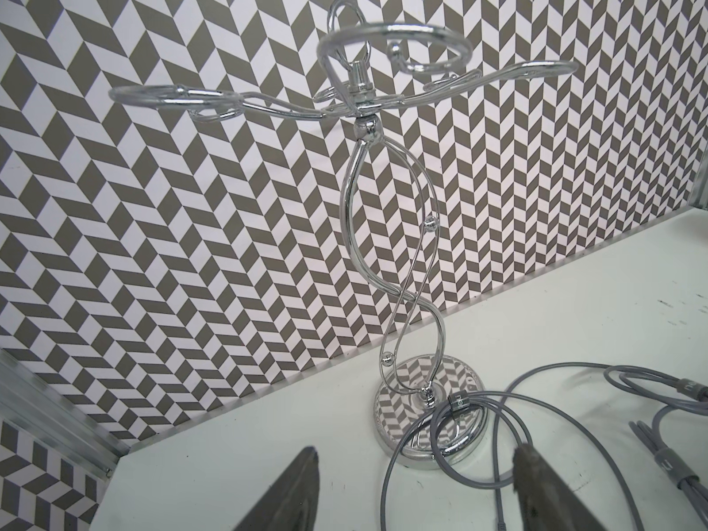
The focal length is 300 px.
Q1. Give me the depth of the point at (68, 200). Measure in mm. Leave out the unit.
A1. 356

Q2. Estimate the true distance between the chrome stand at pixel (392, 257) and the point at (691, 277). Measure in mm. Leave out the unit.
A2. 479

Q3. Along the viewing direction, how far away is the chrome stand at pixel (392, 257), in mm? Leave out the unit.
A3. 451

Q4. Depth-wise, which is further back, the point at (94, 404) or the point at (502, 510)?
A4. point at (94, 404)

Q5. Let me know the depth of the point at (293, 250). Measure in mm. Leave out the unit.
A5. 418

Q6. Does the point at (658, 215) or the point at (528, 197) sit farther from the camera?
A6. point at (658, 215)

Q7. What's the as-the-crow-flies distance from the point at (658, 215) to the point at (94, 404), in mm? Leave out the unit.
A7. 1030

